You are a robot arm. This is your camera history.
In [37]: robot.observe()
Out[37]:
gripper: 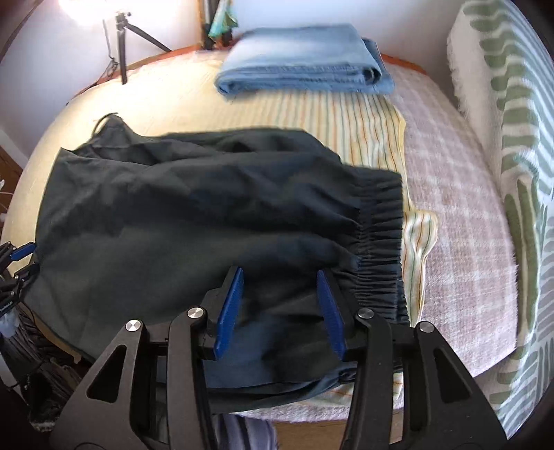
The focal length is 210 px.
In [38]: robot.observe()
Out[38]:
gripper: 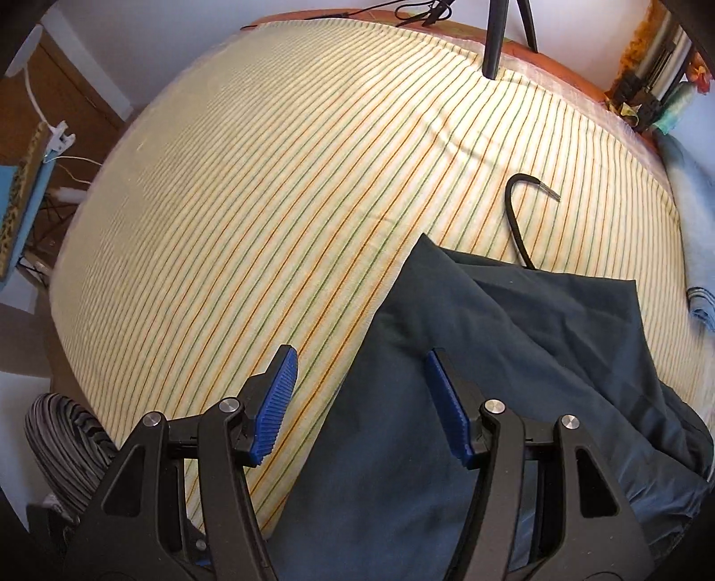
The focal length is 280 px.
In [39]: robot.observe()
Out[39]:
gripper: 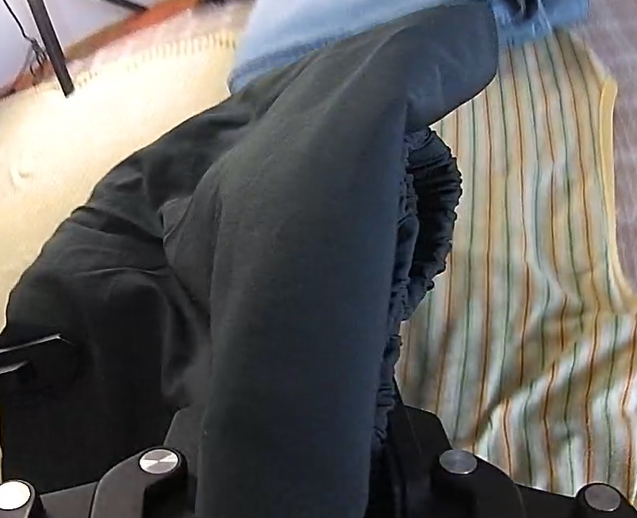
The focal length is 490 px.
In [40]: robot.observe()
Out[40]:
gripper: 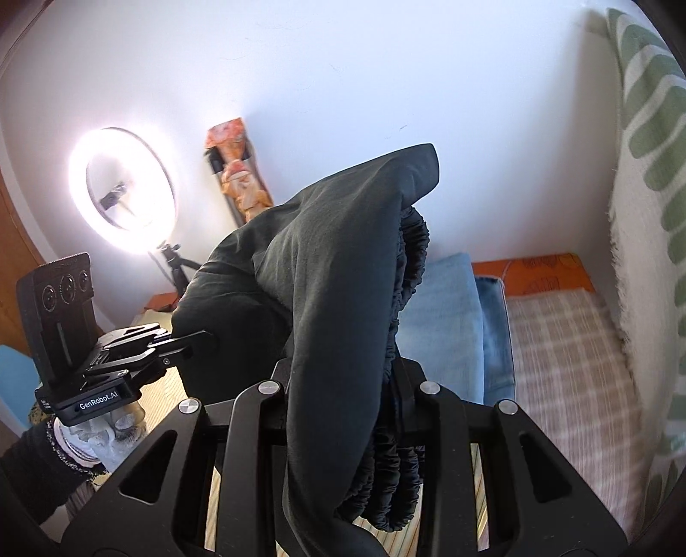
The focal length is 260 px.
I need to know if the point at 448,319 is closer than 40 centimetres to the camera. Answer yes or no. yes
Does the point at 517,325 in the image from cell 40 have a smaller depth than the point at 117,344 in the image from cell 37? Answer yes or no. no
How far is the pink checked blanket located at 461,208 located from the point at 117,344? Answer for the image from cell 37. 32.5 centimetres
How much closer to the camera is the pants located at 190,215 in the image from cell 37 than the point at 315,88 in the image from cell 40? 13.1 centimetres
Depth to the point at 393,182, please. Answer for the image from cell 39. 9.3 centimetres
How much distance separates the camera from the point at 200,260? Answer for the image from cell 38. 17.1 centimetres
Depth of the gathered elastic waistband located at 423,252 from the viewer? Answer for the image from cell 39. 12.7 centimetres
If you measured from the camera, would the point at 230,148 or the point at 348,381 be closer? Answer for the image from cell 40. the point at 348,381
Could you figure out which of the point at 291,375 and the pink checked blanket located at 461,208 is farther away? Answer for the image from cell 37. the pink checked blanket located at 461,208
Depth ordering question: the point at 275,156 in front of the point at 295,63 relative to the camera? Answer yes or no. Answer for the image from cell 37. yes
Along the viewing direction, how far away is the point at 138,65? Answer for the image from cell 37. 38.0 centimetres
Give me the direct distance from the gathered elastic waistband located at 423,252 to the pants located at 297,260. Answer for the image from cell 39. 5.2 centimetres
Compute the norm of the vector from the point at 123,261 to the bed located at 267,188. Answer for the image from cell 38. 15.7 centimetres
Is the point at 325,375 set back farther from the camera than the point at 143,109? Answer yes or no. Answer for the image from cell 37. no
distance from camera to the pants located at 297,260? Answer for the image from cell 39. 8.5 centimetres
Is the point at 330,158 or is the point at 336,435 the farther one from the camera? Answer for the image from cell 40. the point at 330,158
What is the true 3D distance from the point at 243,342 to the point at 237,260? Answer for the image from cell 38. 5.3 centimetres
